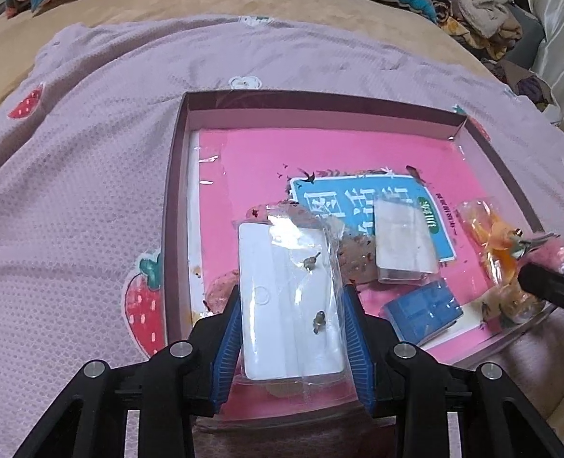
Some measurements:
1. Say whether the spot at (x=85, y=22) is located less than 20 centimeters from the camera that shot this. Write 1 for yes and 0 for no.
0
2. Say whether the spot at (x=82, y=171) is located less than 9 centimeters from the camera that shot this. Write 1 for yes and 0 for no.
0
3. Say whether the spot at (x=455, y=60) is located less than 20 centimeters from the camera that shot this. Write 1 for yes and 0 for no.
0
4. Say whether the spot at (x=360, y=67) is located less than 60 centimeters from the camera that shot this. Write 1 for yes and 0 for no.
1
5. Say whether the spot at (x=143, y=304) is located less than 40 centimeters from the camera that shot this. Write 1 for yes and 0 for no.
1
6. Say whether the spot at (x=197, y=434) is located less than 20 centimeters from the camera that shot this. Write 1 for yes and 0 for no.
1
